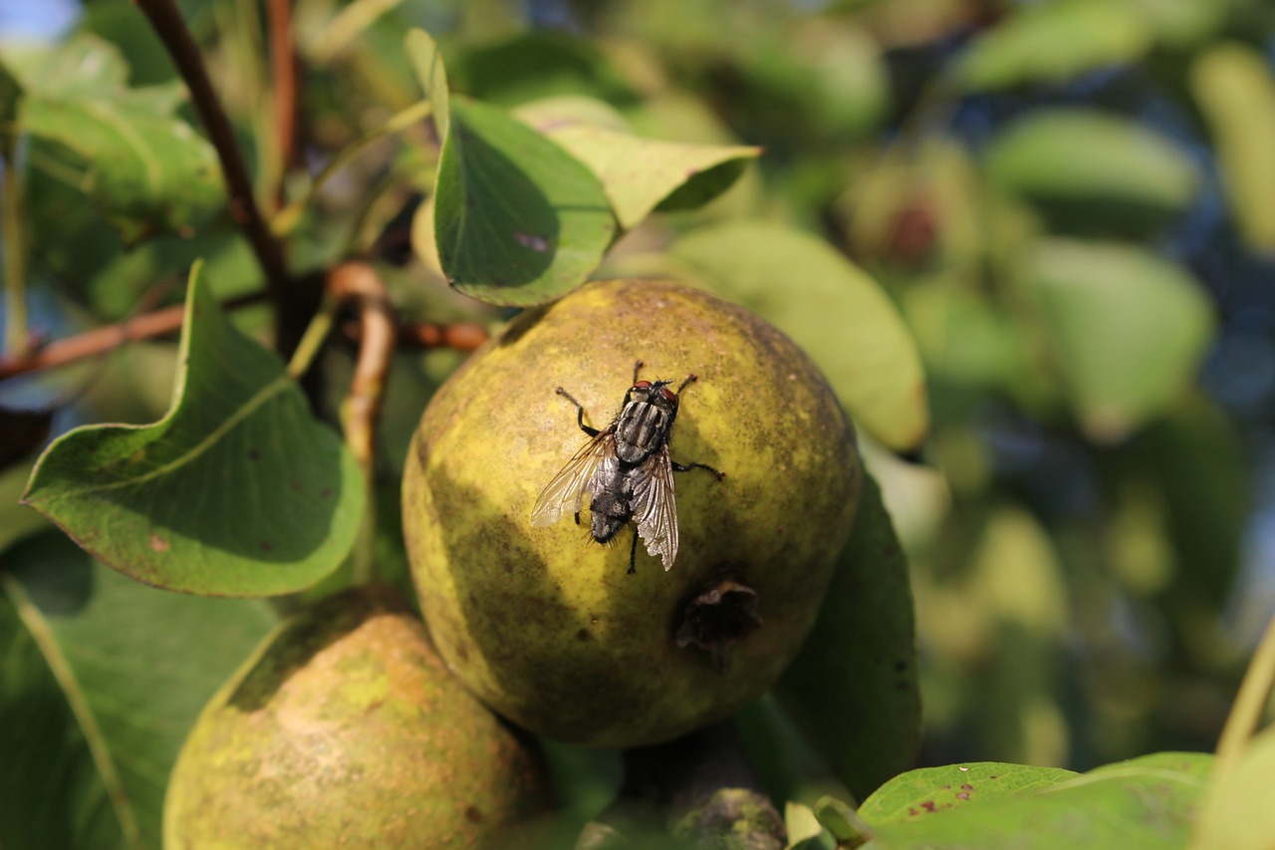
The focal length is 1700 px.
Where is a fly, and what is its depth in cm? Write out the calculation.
Pixel: (624, 472)
Opposite edges: (601, 541), (656, 381)
Apparent span = sqrt((656 - 601)^2 + (541 - 381)^2) = 169 px
Physical span ≈ 1.5 cm
Distance = focal length * physical span / apparent span = 1700 * 1.5 / 169 = 15.1 cm
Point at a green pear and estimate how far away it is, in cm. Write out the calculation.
Pixel: (579, 586)
Opposite edges: (487, 701), (770, 326)
Apparent span = sqrt((770 - 487)^2 + (701 - 326)^2) = 470 px
Physical span ≈ 4.3 cm
Distance = focal length * physical span / apparent span = 1700 * 4.3 / 470 = 15.6 cm
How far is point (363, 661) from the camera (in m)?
0.162
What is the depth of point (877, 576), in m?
0.172
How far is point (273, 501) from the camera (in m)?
0.164
